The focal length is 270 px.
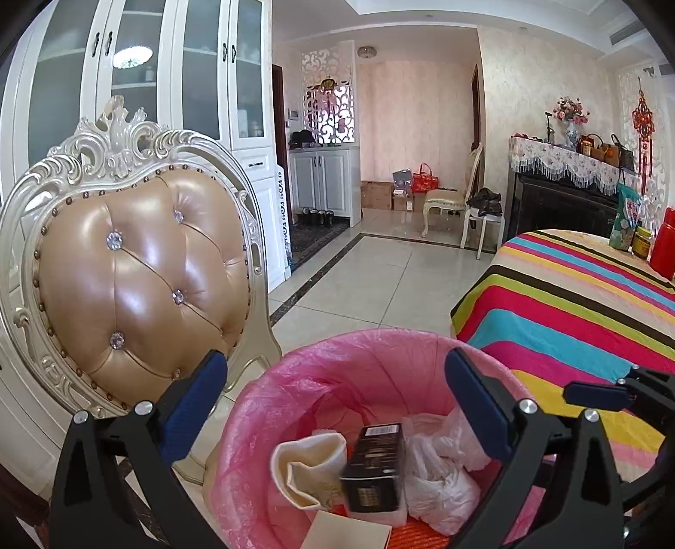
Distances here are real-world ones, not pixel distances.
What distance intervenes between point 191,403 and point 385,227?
315.1 cm

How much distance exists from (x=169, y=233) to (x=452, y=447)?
1.435 ft

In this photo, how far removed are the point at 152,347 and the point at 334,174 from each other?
9.581ft

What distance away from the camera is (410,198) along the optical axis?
360.8 cm

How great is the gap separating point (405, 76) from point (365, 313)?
3.575 m

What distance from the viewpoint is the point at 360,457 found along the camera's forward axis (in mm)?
167

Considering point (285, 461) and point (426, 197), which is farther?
point (426, 197)

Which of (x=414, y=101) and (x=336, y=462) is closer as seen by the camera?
(x=336, y=462)

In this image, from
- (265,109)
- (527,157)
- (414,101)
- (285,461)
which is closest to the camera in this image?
(285,461)

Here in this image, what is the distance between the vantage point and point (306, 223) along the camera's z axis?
324.0 centimetres

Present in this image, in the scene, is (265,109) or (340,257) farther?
(340,257)

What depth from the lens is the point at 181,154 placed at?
15.31 inches

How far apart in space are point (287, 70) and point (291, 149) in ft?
3.531

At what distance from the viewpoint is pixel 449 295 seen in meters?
1.717

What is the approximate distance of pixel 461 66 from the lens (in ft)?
8.452

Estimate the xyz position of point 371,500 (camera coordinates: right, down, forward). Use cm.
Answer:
(2.5, 16.4, 13.9)

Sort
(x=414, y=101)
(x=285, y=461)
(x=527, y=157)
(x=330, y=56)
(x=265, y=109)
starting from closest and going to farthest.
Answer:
1. (x=285, y=461)
2. (x=265, y=109)
3. (x=527, y=157)
4. (x=330, y=56)
5. (x=414, y=101)

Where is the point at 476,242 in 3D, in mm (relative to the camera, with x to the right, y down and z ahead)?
(1429, -335, 2450)

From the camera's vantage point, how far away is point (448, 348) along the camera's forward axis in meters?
0.215

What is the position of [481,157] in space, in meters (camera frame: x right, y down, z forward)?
(1.492, -1.214, 2.269)

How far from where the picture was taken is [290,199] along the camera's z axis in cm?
320.4

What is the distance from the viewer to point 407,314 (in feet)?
5.129

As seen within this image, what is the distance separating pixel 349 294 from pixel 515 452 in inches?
68.67
